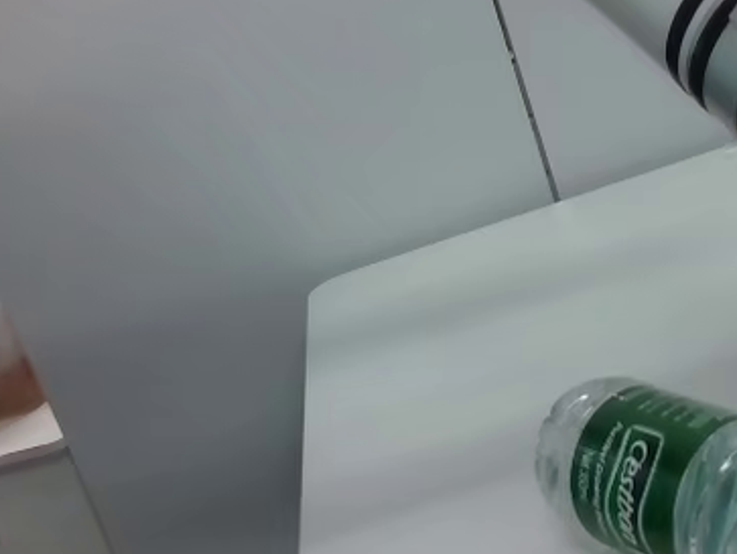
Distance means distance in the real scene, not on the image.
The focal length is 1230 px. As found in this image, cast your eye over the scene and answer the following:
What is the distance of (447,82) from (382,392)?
0.290 metres

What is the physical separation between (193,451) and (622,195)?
1.255 ft

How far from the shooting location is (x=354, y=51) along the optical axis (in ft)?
2.860

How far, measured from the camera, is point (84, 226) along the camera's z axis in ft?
2.976

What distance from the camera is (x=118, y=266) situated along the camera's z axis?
0.919m

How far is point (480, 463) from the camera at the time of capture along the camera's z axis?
0.569 meters

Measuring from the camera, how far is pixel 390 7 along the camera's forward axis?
0.862 meters

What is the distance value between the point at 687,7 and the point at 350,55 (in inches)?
19.45

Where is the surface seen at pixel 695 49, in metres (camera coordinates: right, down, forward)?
(0.108, -0.075, 0.396)

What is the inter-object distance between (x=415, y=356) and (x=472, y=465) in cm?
15.6

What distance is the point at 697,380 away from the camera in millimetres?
572

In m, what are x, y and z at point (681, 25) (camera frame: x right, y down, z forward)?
(0.104, -0.084, 0.400)

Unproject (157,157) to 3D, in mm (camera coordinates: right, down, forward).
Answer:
(-150, -86, 891)

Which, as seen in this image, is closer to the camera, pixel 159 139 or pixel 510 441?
pixel 510 441

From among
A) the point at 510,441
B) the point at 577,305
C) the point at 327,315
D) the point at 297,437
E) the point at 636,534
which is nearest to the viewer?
the point at 636,534

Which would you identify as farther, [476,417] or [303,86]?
[303,86]

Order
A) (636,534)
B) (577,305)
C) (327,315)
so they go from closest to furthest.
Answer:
1. (636,534)
2. (577,305)
3. (327,315)

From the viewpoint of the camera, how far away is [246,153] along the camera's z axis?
893 millimetres

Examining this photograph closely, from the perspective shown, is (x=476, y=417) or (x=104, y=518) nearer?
(x=476, y=417)

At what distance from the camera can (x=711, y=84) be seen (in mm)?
394

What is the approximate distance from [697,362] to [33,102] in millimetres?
509

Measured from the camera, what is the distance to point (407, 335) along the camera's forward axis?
754 mm

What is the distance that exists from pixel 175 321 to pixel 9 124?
0.183m
